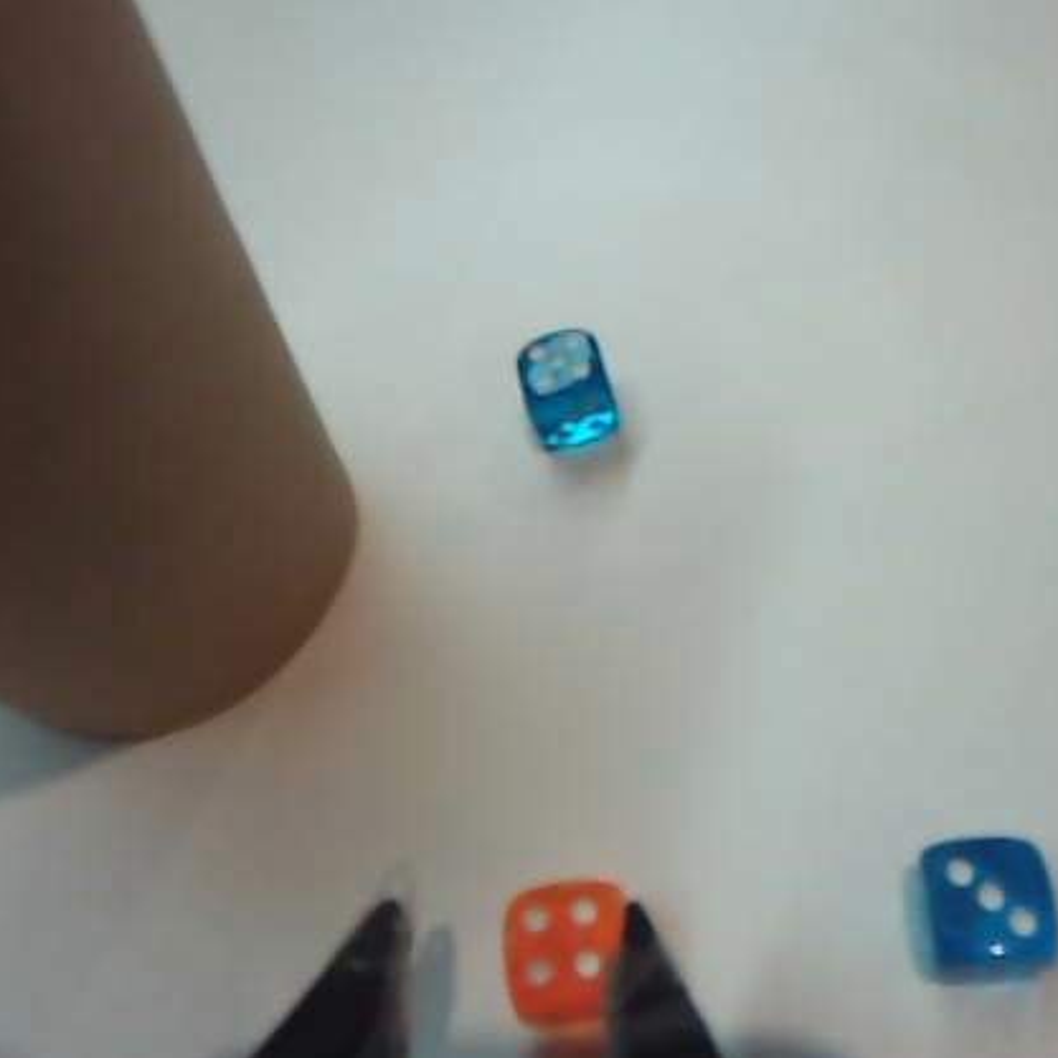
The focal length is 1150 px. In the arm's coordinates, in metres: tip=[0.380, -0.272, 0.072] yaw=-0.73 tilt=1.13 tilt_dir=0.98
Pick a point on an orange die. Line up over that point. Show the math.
Orange die: pixel (561, 927)
Spot straight below the gripper: (574, 998)
Offset right in the image ≈ -0.001 m
Offset up in the image ≈ 0.007 m
Image right, in the arm's axes = (cos(yaw), sin(yaw)) = (cos(-0.73), sin(-0.73)) = (0.745, -0.667)
Image up, in the arm's axes = (-sin(yaw), cos(yaw)) = (0.667, 0.745)
Move = offset right × image right + offset up × image up = -0.001 × (0.745, -0.667) + 0.007 × (0.667, 0.745) = (0.004, 0.006) m
New position = tip + move = (0.380, -0.272) + (0.004, 0.006) = (0.384, -0.266) m
Distance to move = √(0.004² + 0.006²) = 0.007 m
Lined up before the move (within 0.02 m)? 0.007 < 0.02, so yes
